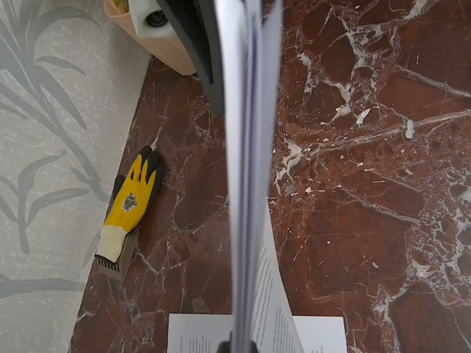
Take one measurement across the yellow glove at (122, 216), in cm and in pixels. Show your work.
True size ≈ 23.3 cm
Edges: (104, 258), (151, 151)
Size in pixels = √((151 − 104)² + (258 − 151)²) = 117 px
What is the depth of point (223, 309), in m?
0.434
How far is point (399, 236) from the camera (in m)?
0.343
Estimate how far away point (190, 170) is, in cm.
54.8
